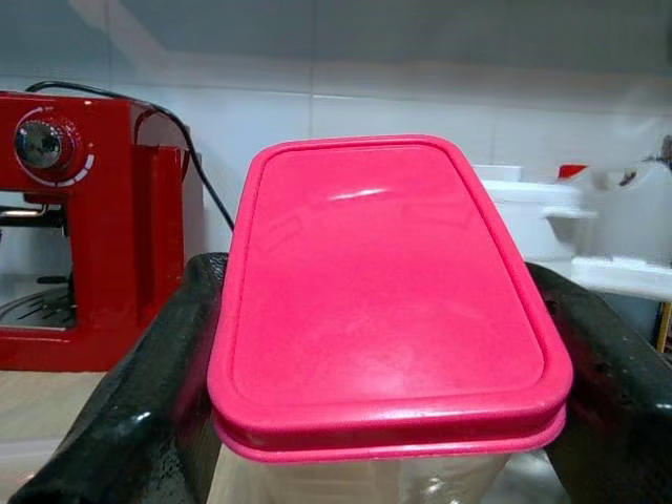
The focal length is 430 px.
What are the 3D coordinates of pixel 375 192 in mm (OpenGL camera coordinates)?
(10, 12, -100)

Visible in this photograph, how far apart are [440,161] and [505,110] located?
0.627 meters

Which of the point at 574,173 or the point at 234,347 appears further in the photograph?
the point at 574,173

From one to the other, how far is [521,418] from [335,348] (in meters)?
0.029

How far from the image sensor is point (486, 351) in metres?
0.065

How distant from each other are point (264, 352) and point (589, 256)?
0.496 m

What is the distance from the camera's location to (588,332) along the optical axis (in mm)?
63

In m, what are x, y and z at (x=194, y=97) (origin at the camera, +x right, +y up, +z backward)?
(-0.197, 0.210, -0.608)

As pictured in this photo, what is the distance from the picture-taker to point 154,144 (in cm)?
44.4

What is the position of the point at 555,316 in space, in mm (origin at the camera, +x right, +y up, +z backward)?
(37, -12, -70)

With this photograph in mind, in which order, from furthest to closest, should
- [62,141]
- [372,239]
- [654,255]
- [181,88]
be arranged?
[181,88] > [654,255] > [62,141] > [372,239]

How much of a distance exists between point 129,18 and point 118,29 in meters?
0.023

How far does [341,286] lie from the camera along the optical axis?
0.078m

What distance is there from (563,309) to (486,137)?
0.648 m

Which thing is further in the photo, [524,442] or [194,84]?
[194,84]

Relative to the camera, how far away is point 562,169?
2.086 feet

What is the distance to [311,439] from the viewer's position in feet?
0.195

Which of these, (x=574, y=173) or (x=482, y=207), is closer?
(x=482, y=207)

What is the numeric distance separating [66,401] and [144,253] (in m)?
0.149

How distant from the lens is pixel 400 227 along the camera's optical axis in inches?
3.53

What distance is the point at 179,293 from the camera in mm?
73

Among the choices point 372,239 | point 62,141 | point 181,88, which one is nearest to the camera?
point 372,239

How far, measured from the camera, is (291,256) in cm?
8.3
